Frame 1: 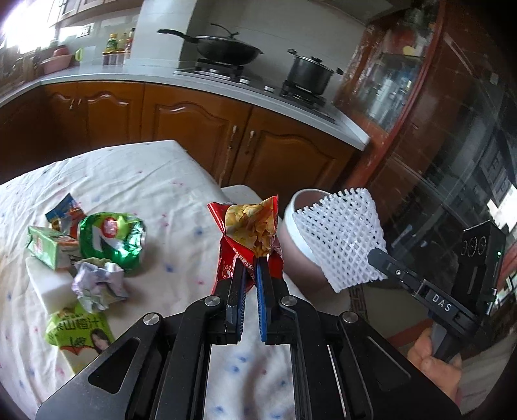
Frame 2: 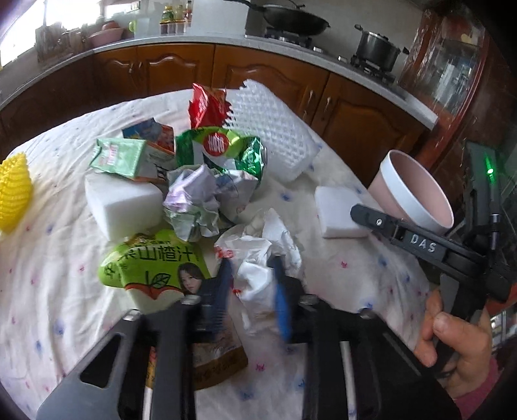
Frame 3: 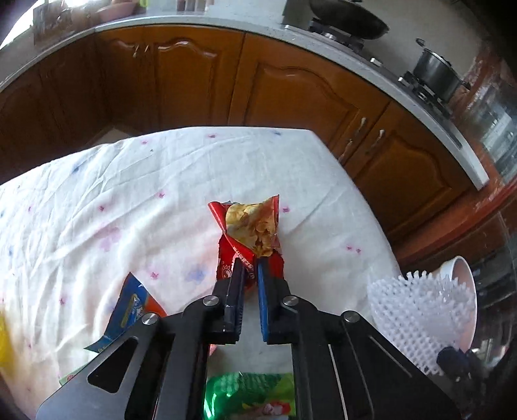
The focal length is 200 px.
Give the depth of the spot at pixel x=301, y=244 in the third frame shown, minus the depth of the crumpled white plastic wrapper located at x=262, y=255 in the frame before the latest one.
2.4 in
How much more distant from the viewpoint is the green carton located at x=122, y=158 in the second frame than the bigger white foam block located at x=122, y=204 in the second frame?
1.0 in
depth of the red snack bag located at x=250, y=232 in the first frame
4.6 in
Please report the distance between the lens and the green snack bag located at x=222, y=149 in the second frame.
7.4 in
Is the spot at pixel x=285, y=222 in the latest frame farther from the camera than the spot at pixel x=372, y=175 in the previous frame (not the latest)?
Nope
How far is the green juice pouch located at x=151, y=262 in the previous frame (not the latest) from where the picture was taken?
4.6 in
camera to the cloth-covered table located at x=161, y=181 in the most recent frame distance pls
7.1 in
